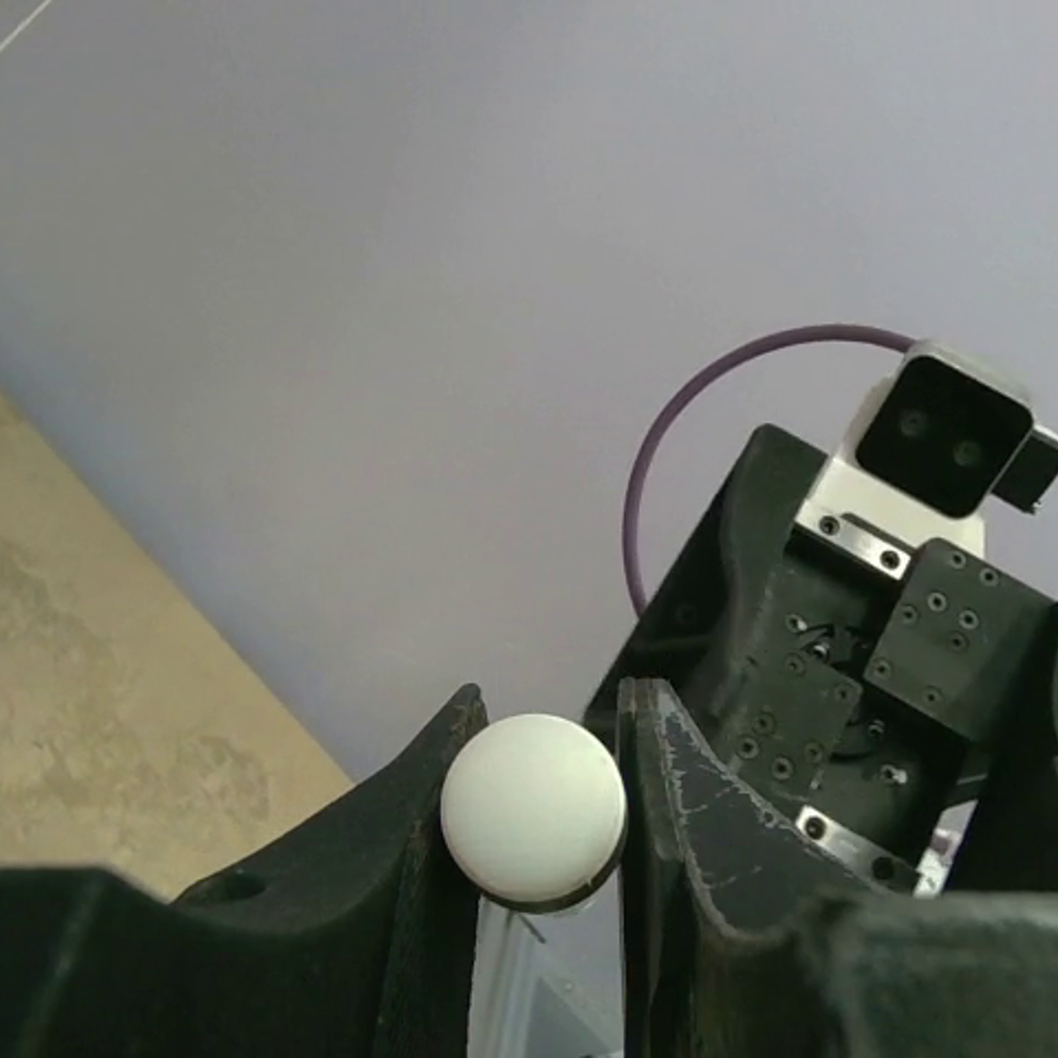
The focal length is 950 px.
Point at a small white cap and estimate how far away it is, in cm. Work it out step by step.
Position in the image: (532, 783)
Edge pixels: (468, 743), (605, 881)
Apparent size = sqrt((605 - 468)^2 + (881 - 743)^2) = 194 px
True size: about 2.0 cm
Depth = focal length * true size / apparent size = 950 * 2.0 / 194 = 9.8 cm
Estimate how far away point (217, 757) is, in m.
0.68
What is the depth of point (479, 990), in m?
0.76
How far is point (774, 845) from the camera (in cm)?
8.4
